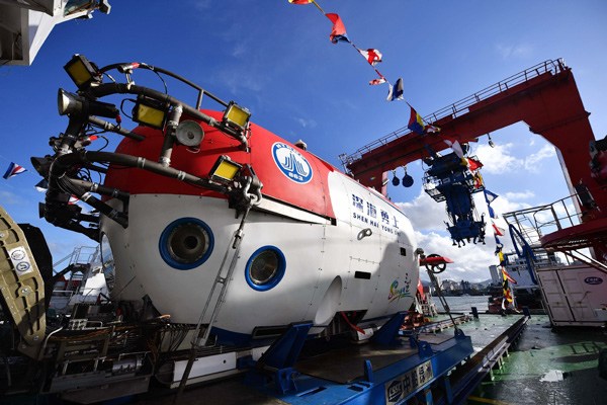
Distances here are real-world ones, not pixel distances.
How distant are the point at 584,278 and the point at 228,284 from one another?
1438cm

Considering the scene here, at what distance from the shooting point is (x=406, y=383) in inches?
146

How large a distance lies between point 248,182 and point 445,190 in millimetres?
14050

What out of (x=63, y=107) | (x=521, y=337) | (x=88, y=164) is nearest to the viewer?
(x=63, y=107)

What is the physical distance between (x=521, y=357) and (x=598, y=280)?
19.6ft

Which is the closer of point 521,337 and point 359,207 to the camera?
point 359,207

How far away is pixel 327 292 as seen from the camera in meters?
4.22

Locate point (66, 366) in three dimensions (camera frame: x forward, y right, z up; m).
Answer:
(2.38, -2.09, -1.44)

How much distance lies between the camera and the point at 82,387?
7.80ft

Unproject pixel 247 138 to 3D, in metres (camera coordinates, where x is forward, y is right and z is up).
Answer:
(3.60, -0.75, 0.85)

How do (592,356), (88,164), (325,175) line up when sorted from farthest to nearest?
(592,356) > (325,175) > (88,164)

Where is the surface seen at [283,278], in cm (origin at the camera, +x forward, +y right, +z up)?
(354, -26, -100)

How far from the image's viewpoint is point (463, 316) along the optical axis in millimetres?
12133

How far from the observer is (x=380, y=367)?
3.95 m

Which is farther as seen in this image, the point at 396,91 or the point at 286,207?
the point at 396,91

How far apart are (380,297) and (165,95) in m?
4.87

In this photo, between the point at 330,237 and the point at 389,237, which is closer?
the point at 330,237

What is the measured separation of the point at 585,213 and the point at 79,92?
9389mm

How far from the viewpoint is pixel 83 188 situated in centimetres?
279

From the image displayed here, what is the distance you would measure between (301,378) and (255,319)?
3.42 ft

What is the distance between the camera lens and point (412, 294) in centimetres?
645

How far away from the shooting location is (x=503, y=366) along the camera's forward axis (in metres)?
7.03

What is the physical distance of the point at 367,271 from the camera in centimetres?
476
